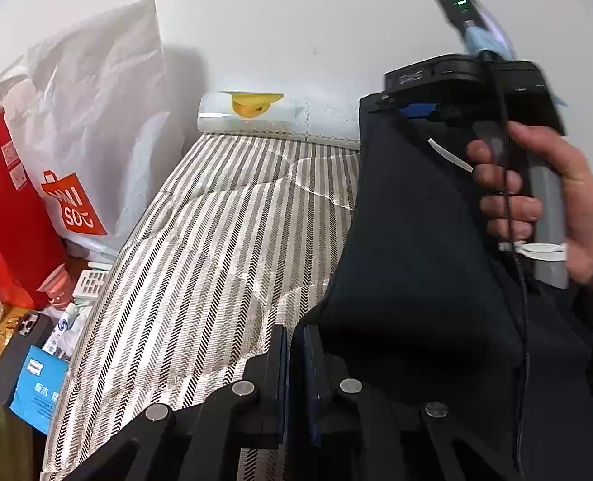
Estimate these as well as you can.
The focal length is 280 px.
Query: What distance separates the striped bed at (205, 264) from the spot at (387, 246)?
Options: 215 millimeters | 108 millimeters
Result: 108 millimeters
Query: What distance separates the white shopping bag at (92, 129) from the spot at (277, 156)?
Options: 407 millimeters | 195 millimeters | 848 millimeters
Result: 195 millimeters
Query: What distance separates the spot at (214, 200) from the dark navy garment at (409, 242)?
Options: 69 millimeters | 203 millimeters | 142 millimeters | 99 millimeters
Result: 142 millimeters
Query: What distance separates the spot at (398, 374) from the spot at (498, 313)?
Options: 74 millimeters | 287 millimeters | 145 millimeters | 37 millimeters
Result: 74 millimeters
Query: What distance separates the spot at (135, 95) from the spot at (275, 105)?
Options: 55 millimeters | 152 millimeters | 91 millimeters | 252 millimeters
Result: 152 millimeters
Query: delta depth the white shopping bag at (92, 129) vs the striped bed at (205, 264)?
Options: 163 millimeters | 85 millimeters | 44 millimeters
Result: 44 millimeters
